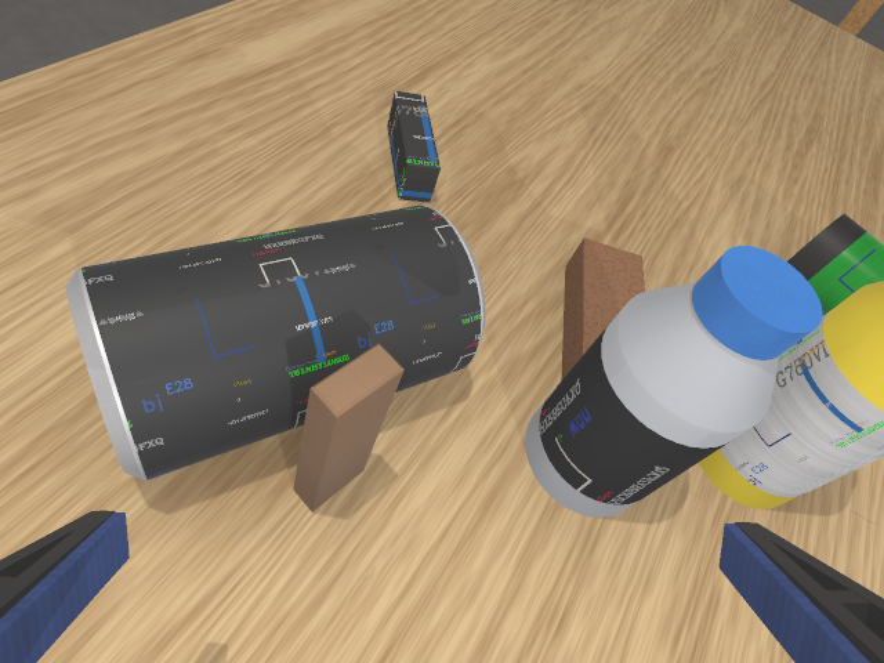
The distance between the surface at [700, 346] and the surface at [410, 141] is 19cm.
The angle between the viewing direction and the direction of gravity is 39°.
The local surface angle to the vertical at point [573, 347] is 0°.
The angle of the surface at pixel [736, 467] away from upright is 1°.
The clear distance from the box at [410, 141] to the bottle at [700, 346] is 12cm.
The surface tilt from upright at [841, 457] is 0°.
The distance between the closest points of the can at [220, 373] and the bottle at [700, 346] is 3cm.
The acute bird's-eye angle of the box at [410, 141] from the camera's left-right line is 81°.
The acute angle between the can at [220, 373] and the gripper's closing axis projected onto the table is 30°.
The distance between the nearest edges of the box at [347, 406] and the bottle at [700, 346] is 7cm.
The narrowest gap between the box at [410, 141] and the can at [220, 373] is 6cm.
